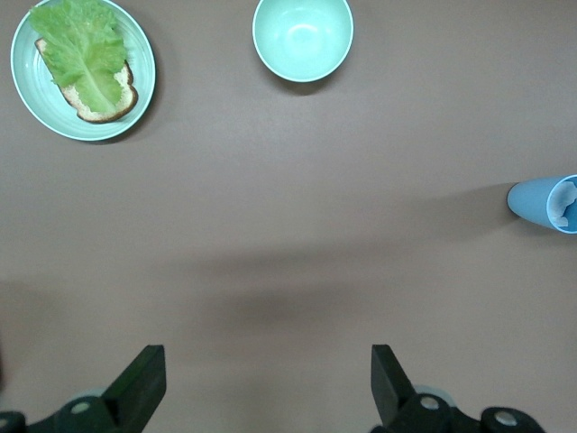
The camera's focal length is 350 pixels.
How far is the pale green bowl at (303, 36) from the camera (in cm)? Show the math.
True size ≈ 13.5 cm
Edges: (253, 41), (352, 41)
Size in pixels = 352 - 253 = 99 px
Depth = focal length × true size / size in pixels = 350 × 13.5 / 99 = 47.7 cm
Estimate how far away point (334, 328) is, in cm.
58.2
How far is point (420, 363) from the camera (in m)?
0.595
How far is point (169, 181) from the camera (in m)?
0.541
